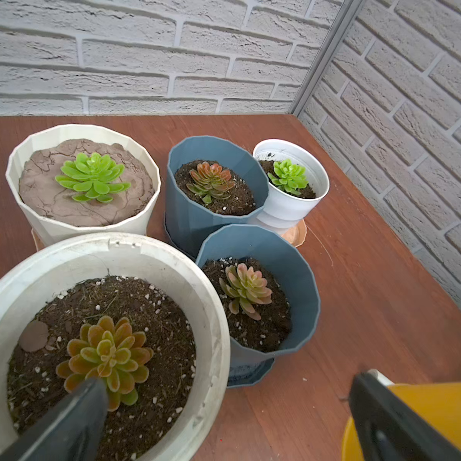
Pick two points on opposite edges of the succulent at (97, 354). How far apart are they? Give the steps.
True size ≈ 6.4 cm
Opposite edges: (69, 341), (147, 378)
Size in pixels = √((147 − 69)² + (378 − 341)²) = 86 px
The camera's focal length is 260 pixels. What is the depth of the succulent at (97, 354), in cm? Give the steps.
Depth = focal length × true size / size in pixels = 260 × 6.4 / 86 = 19.3 cm
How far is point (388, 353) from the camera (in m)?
0.423
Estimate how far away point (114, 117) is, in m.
0.513
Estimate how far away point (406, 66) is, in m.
0.563
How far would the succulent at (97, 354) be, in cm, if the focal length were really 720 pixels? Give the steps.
Depth = focal length × true size / size in pixels = 720 × 6.4 / 86 = 53.6 cm
